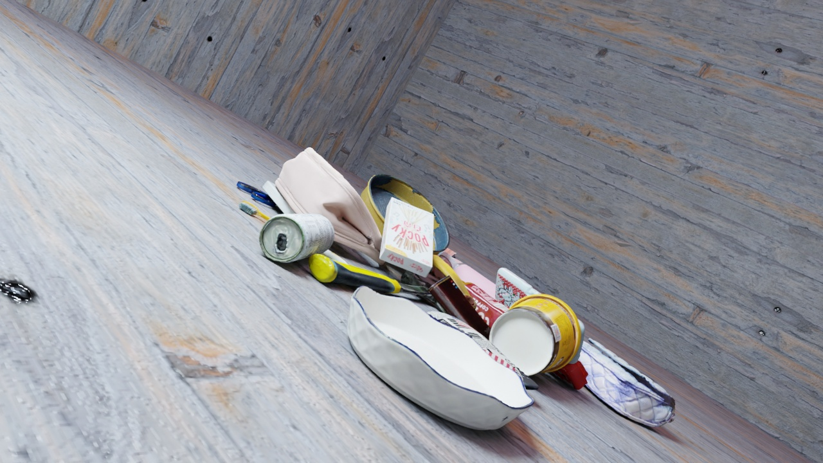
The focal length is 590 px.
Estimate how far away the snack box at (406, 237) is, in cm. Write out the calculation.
Endpoints: (406, 202), (406, 270)
Physical size ≈ 11.5 cm
Size in pixels = 270 - 202 = 68 px
Depth = focal length × physical size / size in pixels = 590 × 11.5 / 68 = 99.8 cm
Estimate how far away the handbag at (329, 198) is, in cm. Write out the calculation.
Endpoints: (281, 170), (383, 261)
Physical size ≈ 23.8 cm
Size in pixels = √((383 - 281)² + (261 - 170)²) = 137 px
Depth = focal length × physical size / size in pixels = 590 × 23.8 / 137 = 102.5 cm
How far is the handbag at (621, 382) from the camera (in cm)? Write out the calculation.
Endpoints: (579, 356), (671, 421)
Physical size ≈ 20.3 cm
Size in pixels = √((671 - 579)² + (421 - 356)²) = 113 px
Depth = focal length × physical size / size in pixels = 590 × 20.3 / 113 = 106.0 cm
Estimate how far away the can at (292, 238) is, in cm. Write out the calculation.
Endpoints: (259, 238), (334, 235)
Physical size ≈ 9.6 cm
Size in pixels = √((334 - 259)² + (238 - 235)²) = 75 px
Depth = focal length × physical size / size in pixels = 590 × 9.6 / 75 = 75.5 cm
